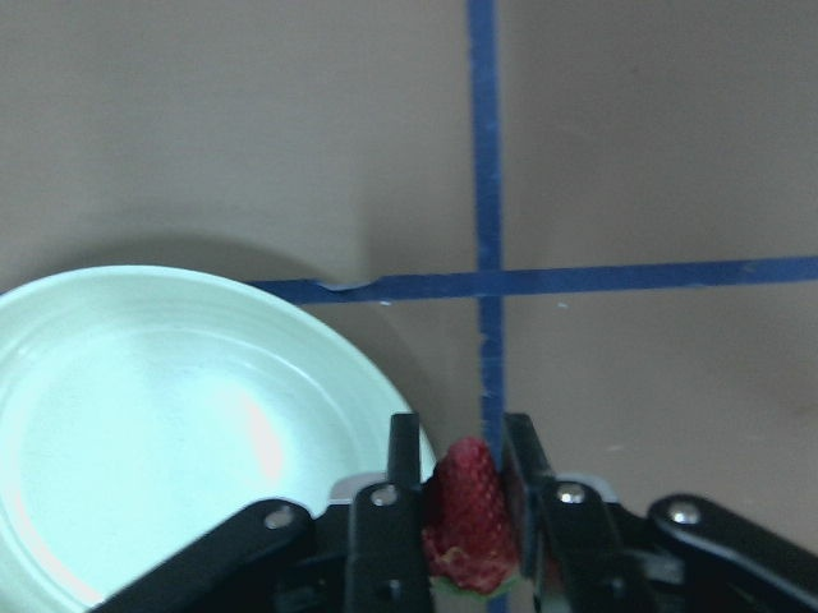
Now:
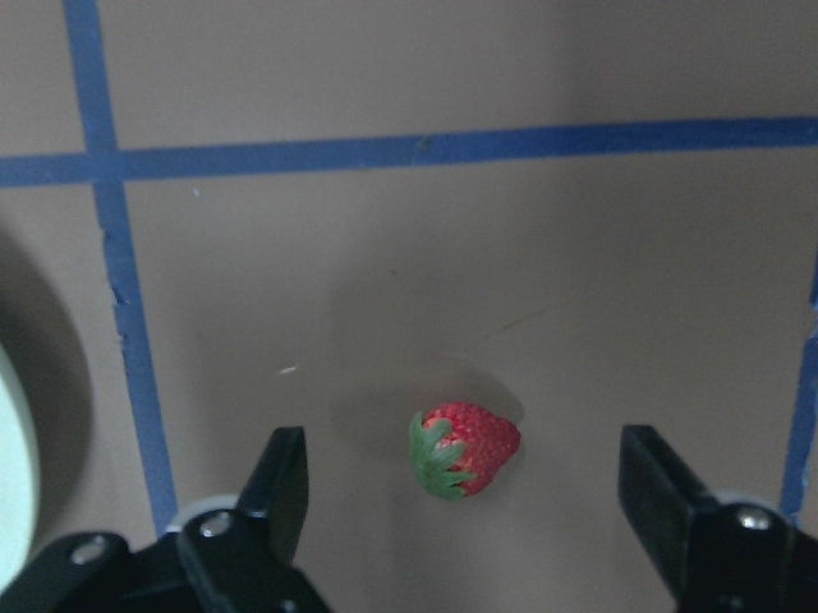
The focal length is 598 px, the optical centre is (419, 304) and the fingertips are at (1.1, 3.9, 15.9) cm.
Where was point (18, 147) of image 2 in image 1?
[424, 268]
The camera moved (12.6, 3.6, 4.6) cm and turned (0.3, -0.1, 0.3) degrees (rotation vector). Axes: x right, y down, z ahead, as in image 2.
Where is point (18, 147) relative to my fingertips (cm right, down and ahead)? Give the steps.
In image 1: (424, 268)
Lens distortion: small
With the camera's turn undone = (424, 268) rotated by (-0.3, 0.1, -0.3) degrees = (425, 271)
Disparity in x = 425 - 18 = 407 px
Pixels from centre = 425 - 419 = 6 px
Depth = (focal length * move right - pixels from centre * move ahead) / disparity = (598 * 12.6 - 6 * 4.6) / 407 = (7534.8 - 27.6) / 407 = 7507.2 / 407 = 18.4 cm
Right of the camera = (x - centre x) * depth / focal length = (18 - 419) * 18.4 / 598 = -12.3 cm
Down from the camera = (y - centre y) * depth / focal length = (147 - 304) * 18.4 / 598 = -4.8 cm
From the fingertips = (right, down, depth) - fingertips = (-12.3, -4.8, 18.4) - (1.1, 3.9, 15.9) = (-13.4, -8.7, 2.5) cm
Is that point where the fingertips would close? no
